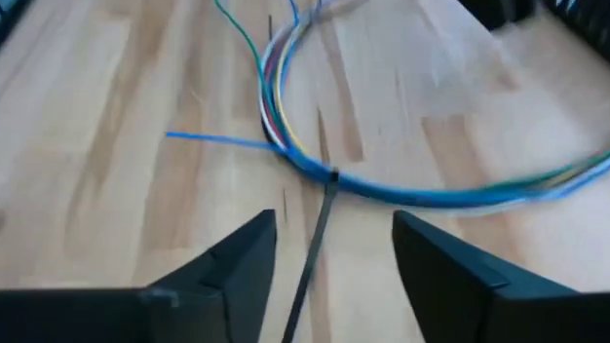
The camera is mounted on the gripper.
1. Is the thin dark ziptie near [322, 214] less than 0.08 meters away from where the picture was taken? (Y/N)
N
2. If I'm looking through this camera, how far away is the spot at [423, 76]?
0.244 meters
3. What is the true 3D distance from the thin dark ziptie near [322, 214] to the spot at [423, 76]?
0.143 meters
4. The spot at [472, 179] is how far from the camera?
0.195 meters
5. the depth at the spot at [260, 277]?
0.084 meters
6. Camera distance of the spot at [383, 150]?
0.207 meters
